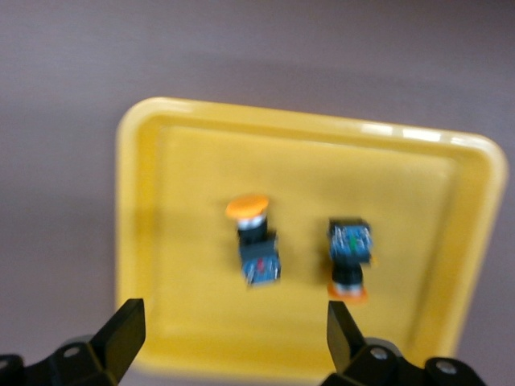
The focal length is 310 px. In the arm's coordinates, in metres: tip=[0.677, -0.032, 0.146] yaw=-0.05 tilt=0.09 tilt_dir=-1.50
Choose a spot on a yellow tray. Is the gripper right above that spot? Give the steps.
Yellow tray: pixel (426, 186)
Spot straight below the gripper: (244, 231)
Offset right in the picture ~ 0.178 m
Offset up in the picture ~ 0.034 m
Picture right, in the arm's axes = (cos(yaw), sin(yaw)) = (cos(-0.05), sin(-0.05)) = (0.999, -0.050)
Picture up, in the arm's axes = (-sin(yaw), cos(yaw)) = (0.050, 0.999)
Move = offset right * picture right + offset up * picture up = 0.178 * (0.999, -0.050) + 0.034 * (0.050, 0.999) = (0.180, 0.025) m
Target = tip + move = (0.677, -0.032) + (0.180, 0.025) = (0.857, -0.007) m
Length of the move = sqrt(0.180**2 + 0.025**2) = 0.182 m
Lined up (within 0.02 m)? 0.182 >= 0.02, so no
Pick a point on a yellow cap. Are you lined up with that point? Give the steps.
Yellow cap: pixel (245, 207)
Spot straight below the gripper: (244, 231)
Offset right in the picture ~ 0.002 m
Offset up in the picture ~ 0.023 m
Picture right, in the arm's axes = (cos(yaw), sin(yaw)) = (cos(-0.05), sin(-0.05)) = (0.999, -0.050)
Picture up, in the arm's axes = (-sin(yaw), cos(yaw)) = (0.050, 0.999)
Move = offset right * picture right + offset up * picture up = 0.002 * (0.999, -0.050) + 0.023 * (0.050, 0.999) = (0.003, 0.023) m
Target = tip + move = (0.677, -0.032) + (0.003, 0.023) = (0.680, -0.009) m
Length of the move = sqrt(0.003**2 + 0.023**2) = 0.023 m
Lined up (within 0.02 m)? 0.023 >= 0.02, so no
